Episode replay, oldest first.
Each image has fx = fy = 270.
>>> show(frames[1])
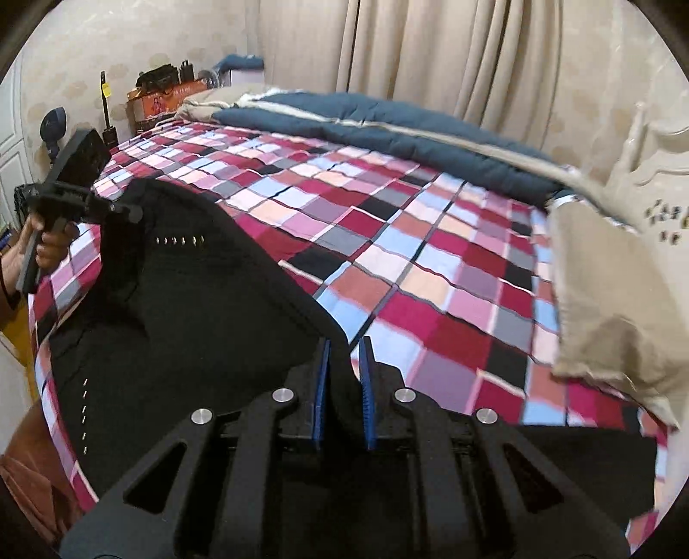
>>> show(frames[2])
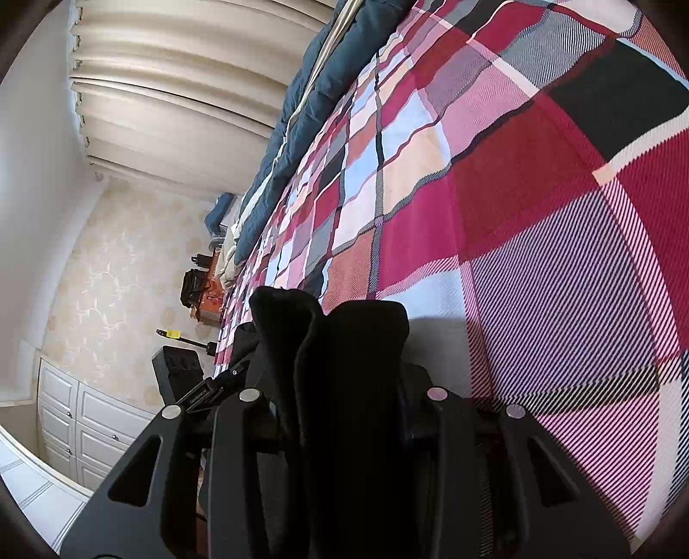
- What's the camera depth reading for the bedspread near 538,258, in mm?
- 69 millimetres.
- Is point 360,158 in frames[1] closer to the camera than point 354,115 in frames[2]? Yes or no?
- No.
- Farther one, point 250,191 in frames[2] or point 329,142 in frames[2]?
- Point 250,191 in frames[2].
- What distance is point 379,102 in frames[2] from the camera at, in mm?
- 267 millimetres.
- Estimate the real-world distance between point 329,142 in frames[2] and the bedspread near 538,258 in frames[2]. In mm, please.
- 413 millimetres.
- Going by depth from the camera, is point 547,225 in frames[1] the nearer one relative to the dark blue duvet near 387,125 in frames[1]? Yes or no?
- Yes.
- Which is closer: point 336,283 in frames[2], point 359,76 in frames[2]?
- Point 336,283 in frames[2].
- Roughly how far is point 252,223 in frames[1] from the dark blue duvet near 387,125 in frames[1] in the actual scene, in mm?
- 534 millimetres.
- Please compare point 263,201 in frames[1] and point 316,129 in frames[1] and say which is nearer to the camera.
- Point 263,201 in frames[1].
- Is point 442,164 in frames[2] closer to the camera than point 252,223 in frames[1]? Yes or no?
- Yes.
